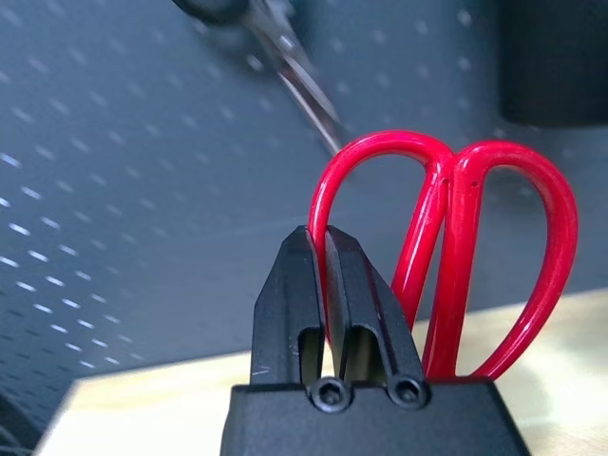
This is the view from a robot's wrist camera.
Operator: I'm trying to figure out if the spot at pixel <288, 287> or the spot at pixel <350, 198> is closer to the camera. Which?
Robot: The spot at pixel <288, 287> is nearer the lens.
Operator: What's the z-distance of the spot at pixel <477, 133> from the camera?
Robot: Maybe 9.6 in.
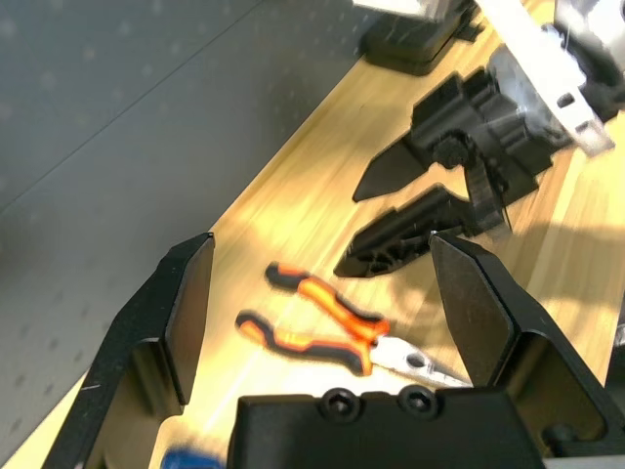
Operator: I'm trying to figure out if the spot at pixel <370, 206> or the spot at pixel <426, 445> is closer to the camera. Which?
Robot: The spot at pixel <426, 445> is nearer the lens.
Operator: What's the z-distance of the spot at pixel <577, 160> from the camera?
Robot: Maybe 14.5 in.
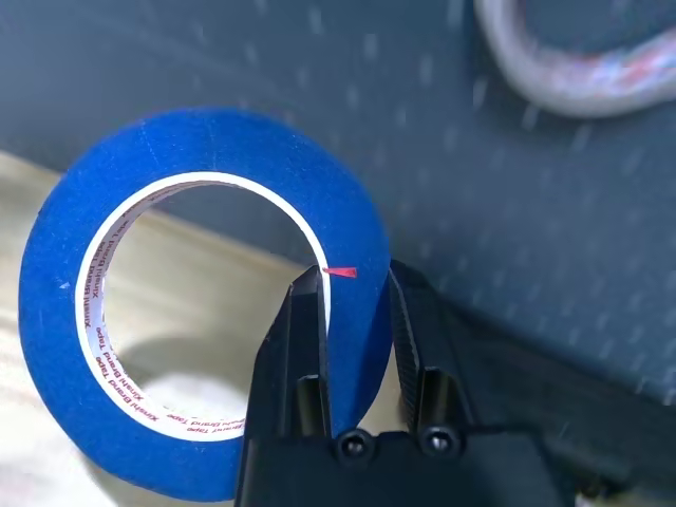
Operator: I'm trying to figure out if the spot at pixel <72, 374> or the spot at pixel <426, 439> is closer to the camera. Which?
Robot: The spot at pixel <426, 439> is nearer the lens.
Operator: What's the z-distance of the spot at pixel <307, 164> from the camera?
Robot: Maybe 5.0 in.
